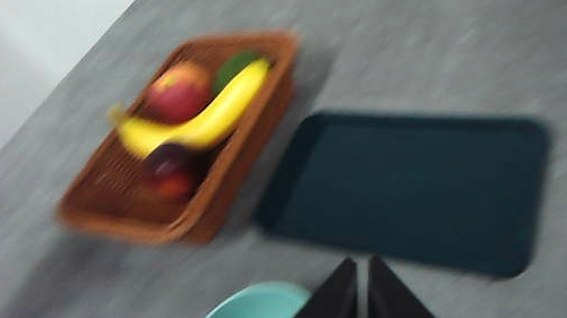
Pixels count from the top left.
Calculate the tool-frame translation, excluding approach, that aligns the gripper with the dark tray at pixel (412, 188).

48 mm to the right / 128 mm down.

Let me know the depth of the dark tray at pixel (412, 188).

Roughly 466 mm.

